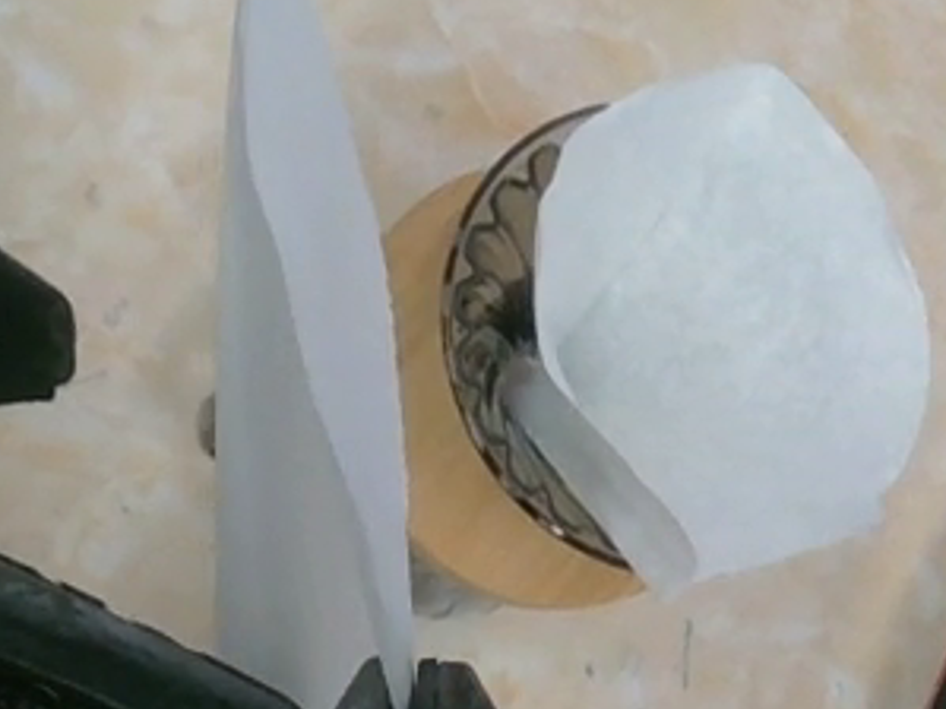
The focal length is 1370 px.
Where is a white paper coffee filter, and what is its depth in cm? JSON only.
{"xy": [719, 283], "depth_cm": 33.9}
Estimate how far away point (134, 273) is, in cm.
43.4
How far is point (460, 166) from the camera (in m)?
0.480
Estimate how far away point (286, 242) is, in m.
0.149
